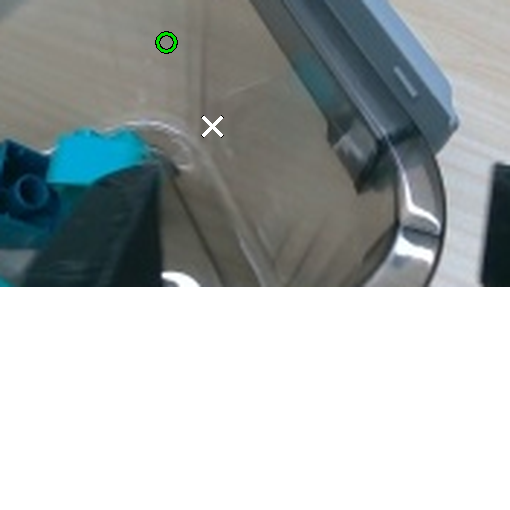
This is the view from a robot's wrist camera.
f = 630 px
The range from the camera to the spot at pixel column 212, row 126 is 10 inches.
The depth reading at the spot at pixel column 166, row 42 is 10 inches.
